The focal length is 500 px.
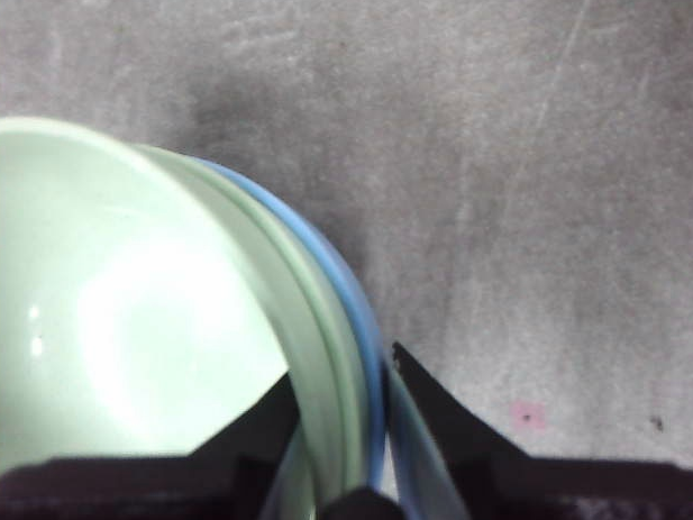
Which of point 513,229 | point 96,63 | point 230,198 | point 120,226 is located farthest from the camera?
point 96,63

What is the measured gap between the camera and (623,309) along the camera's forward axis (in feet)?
0.522

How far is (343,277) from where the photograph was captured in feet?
0.394

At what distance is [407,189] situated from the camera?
18.1cm

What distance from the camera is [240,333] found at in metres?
0.152

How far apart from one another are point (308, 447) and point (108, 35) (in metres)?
0.209

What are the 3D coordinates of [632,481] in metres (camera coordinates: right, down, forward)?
(0.031, 0.024, 0.055)

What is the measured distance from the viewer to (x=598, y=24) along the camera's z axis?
0.163 metres

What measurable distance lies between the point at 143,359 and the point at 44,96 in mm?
148

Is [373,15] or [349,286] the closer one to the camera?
[349,286]

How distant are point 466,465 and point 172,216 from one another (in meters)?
0.107

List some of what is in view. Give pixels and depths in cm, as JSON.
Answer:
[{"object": "top green bowl", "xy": [112, 319], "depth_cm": 16.0}]

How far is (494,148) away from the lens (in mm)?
172

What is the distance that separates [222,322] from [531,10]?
0.472ft

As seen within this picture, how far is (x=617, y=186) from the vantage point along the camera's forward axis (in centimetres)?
16.0

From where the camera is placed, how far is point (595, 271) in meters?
0.162

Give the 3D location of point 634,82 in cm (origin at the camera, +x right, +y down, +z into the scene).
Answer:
(9.1, -5.6, 15.9)

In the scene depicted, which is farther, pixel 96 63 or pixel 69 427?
pixel 96 63
